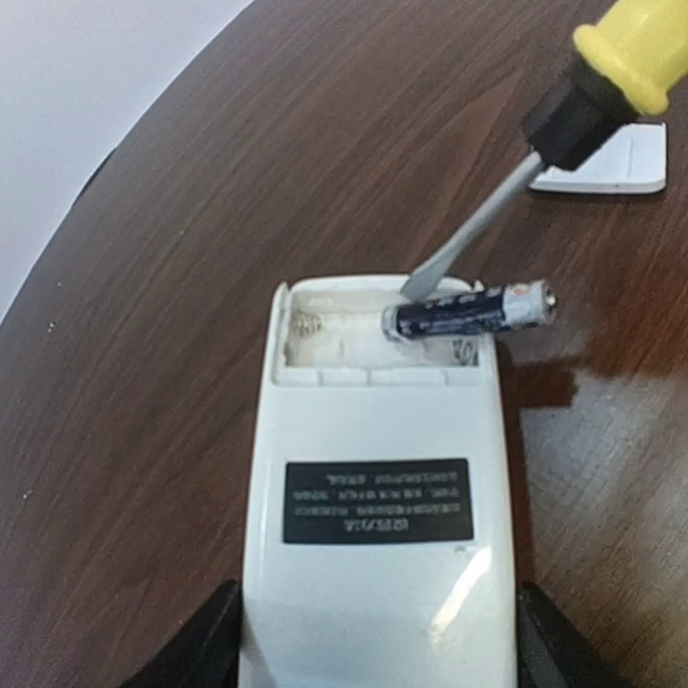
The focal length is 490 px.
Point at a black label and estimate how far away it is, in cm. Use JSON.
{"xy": [338, 500], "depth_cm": 9.2}
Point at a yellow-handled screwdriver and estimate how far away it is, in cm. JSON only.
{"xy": [646, 44], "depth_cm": 5.4}
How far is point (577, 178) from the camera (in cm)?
14.3
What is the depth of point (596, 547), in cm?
10.4
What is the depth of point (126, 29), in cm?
40.5
